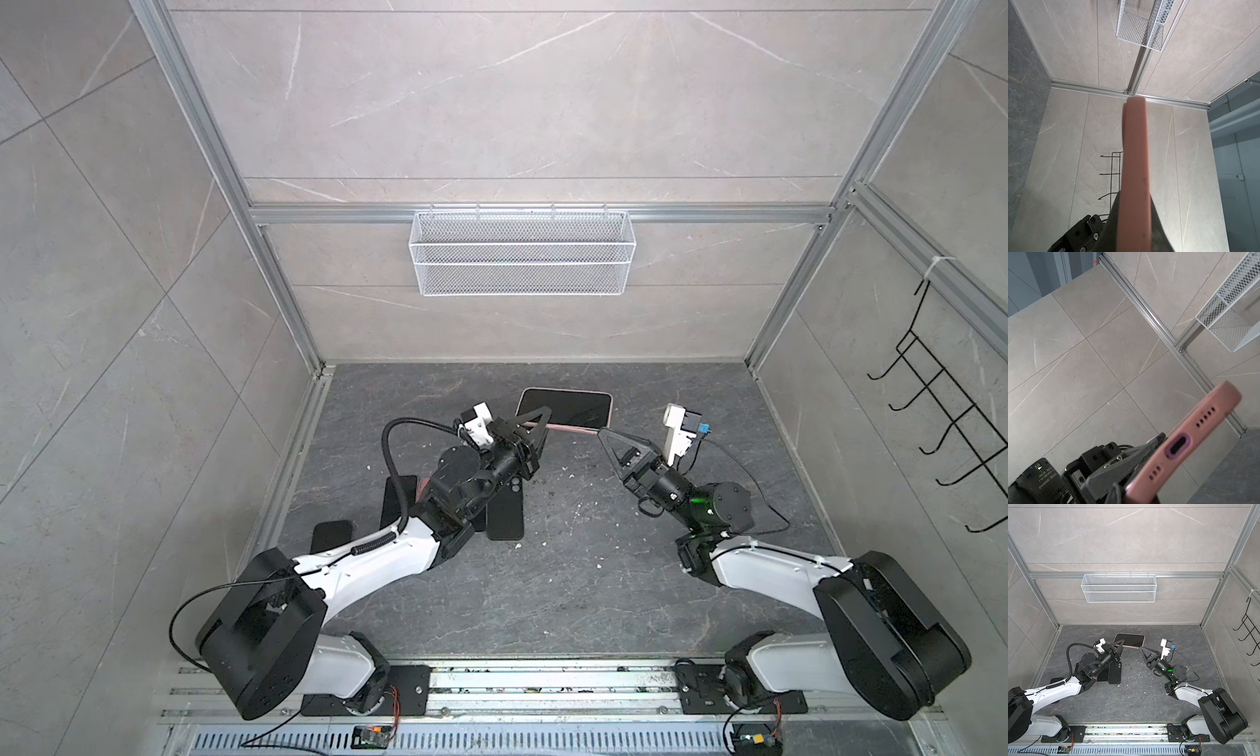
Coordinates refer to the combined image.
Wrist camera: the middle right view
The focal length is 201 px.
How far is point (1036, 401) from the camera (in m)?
0.751
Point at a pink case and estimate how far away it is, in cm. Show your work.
Location: (1188, 434)
Edges: (1167, 438), (1187, 456)
Apparent span = sqrt((1187 - 1167)**2 + (456 - 438)**2) = 27 px
True span ~ 1.1 cm
Depth = focal length * true span / apparent span = 201 * 1.1 / 27 = 8.2 cm
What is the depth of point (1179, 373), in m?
0.871
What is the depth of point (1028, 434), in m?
0.721
